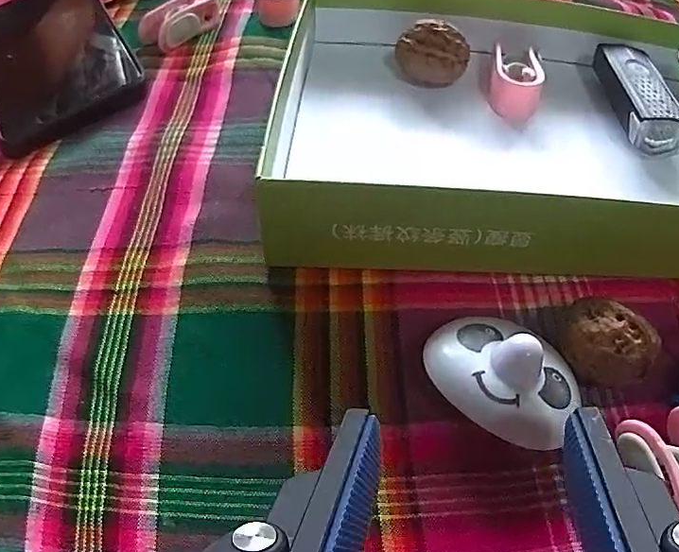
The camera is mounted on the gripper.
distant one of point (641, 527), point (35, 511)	Point (35, 511).
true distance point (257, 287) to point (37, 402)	3.1 inches.
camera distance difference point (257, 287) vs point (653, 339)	1.5 inches.
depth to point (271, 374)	6.4 inches.
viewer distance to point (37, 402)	6.1 inches.
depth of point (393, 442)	5.8 inches.
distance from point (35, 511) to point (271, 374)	3.1 inches.
